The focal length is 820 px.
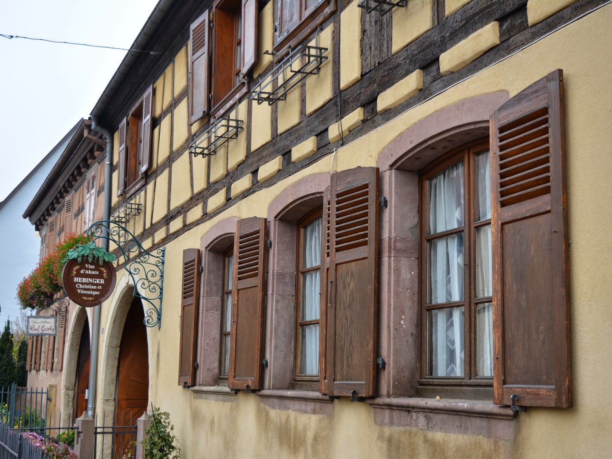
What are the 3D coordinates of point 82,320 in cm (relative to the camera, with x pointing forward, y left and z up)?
(1692, 462, -189)

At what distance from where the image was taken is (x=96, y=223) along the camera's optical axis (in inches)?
400

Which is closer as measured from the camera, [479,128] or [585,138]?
[585,138]

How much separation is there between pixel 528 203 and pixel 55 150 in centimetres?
3087

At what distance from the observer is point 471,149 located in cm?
498

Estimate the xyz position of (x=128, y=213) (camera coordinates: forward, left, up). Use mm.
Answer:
(12102, 2620, 232)

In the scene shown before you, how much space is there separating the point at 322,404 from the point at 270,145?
2538mm

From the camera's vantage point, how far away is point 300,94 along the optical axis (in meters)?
6.89

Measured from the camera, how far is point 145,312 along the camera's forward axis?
10.6 m

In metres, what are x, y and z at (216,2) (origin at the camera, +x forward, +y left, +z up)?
(9.02, 0.99, 2.50)

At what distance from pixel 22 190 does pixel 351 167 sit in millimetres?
31166

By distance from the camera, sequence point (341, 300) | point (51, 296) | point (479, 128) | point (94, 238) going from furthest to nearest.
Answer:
point (51, 296) > point (94, 238) > point (341, 300) > point (479, 128)

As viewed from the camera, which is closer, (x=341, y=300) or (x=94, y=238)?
(x=341, y=300)

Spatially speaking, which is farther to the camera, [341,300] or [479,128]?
[341,300]

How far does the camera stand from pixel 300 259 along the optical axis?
7.09 meters

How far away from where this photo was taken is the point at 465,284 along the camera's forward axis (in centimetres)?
489

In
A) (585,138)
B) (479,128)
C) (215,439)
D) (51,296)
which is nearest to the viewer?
(585,138)

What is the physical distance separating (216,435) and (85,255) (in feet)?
9.97

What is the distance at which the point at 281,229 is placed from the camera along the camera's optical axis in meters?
7.13

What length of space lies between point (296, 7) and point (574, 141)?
3.72m

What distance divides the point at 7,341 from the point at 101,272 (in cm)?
1669

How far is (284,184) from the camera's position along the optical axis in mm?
7055

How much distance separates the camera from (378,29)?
229 inches
